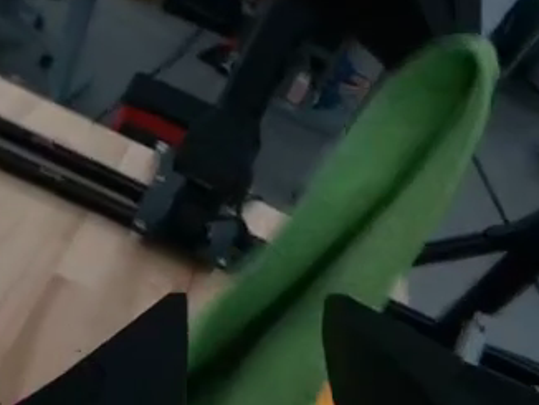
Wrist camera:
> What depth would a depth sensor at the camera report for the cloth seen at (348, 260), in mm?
138 millimeters from the camera.
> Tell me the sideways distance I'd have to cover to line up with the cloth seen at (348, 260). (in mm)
23 millimeters to the right.
